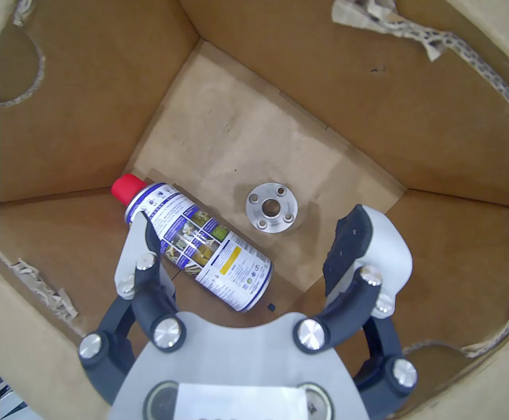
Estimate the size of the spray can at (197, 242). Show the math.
True size ≈ 19.1 cm
Edges: (116, 181), (263, 293)
Apparent size = √((263 − 116)² + (293 − 181)²) = 185 px
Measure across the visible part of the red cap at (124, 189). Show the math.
True size ≈ 3.0 cm
Edges: (116, 198), (137, 177)
Apparent size = √((137 − 116)² + (198 − 177)²) = 30 px
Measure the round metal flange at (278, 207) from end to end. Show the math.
True size ≈ 5.5 cm
Edges: (246, 207), (297, 207)
Apparent size = 297 − 246 = 51 px
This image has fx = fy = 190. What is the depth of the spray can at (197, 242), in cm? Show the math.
Depth = focal length × true size ÷ apparent size = 190 × 19.1 ÷ 185 = 19.6 cm
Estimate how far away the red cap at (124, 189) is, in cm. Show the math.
Depth = focal length × true size ÷ apparent size = 190 × 3.0 ÷ 30 = 19.0 cm
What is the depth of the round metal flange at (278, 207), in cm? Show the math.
Depth = focal length × true size ÷ apparent size = 190 × 5.5 ÷ 51 = 20.5 cm
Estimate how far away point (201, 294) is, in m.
0.198
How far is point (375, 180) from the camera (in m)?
0.203
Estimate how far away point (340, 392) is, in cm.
4.7
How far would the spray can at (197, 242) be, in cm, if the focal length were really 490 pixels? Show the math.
Depth = focal length × true size ÷ apparent size = 490 × 19.1 ÷ 185 = 50.6 cm
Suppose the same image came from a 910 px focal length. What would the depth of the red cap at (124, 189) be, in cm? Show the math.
Depth = focal length × true size ÷ apparent size = 910 × 3.0 ÷ 30 = 91.0 cm
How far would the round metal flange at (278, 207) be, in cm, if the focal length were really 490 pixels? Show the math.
Depth = focal length × true size ÷ apparent size = 490 × 5.5 ÷ 51 = 52.8 cm
